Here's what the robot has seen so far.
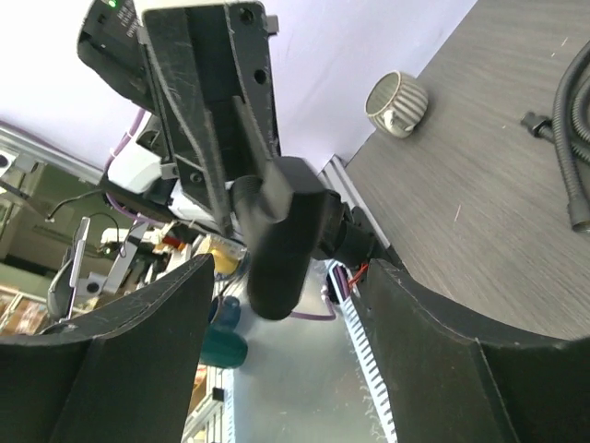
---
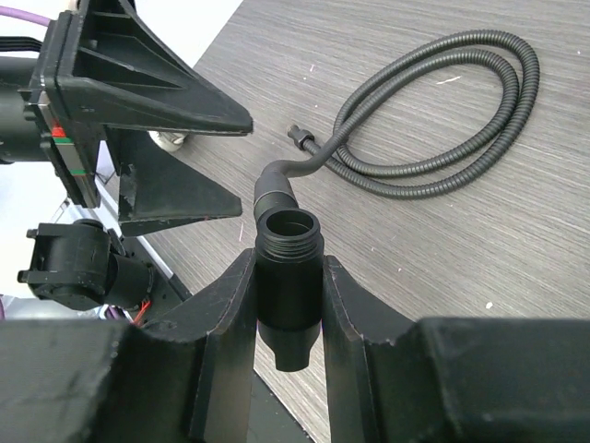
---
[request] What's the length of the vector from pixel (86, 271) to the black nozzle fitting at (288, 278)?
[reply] 334 millimeters
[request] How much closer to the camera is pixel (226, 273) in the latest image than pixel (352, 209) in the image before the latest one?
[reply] 538 millimeters
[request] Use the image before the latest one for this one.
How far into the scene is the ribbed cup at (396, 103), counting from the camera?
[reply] 564 millimeters
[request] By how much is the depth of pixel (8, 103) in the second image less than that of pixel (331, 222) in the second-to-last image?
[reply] 325 millimeters
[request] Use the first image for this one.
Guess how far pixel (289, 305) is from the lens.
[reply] 141 millimeters
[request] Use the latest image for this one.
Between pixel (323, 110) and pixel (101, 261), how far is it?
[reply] 313 millimeters
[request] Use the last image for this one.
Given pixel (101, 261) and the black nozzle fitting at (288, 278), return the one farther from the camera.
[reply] pixel (101, 261)
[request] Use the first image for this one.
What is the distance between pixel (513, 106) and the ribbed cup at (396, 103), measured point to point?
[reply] 164 millimeters
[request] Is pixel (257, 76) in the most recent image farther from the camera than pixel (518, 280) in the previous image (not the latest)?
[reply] yes
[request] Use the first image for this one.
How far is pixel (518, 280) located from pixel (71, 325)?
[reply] 396 millimeters
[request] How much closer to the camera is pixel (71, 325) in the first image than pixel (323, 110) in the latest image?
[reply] 379 millimeters
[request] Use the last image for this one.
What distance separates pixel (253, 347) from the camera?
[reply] 117 millimeters
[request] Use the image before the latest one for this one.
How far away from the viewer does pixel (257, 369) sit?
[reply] 701 millimeters
